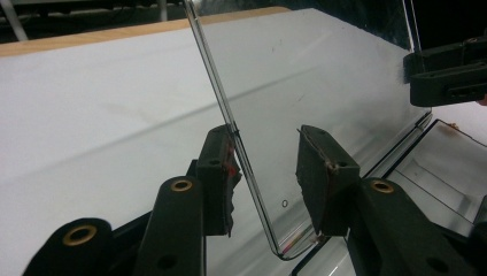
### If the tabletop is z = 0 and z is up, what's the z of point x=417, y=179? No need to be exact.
0 mm

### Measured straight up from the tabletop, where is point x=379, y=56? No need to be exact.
80 mm

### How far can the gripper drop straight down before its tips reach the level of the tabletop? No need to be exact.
65 mm

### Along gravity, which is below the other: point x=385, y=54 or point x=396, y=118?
point x=396, y=118

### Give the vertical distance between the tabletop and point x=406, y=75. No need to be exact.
65 mm

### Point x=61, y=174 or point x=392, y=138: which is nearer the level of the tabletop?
point x=61, y=174

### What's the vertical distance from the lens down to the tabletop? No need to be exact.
147 mm

